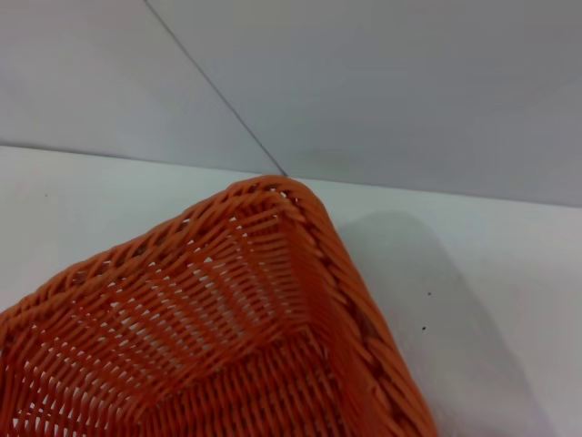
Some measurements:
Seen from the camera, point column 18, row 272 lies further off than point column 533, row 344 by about 17.8 cm.
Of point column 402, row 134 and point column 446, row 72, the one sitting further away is point column 402, row 134.
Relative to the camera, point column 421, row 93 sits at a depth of 27.1 cm.
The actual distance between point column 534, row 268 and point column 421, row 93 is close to 10.9 cm.
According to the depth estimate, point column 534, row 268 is 29.0 cm from the camera.
